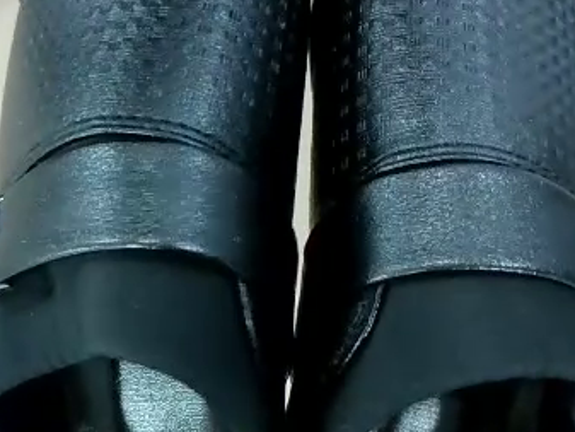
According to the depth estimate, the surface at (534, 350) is 9.4 centimetres from the camera.
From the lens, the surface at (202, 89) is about 11.9 centimetres away.
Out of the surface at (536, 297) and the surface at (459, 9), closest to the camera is the surface at (536, 297).
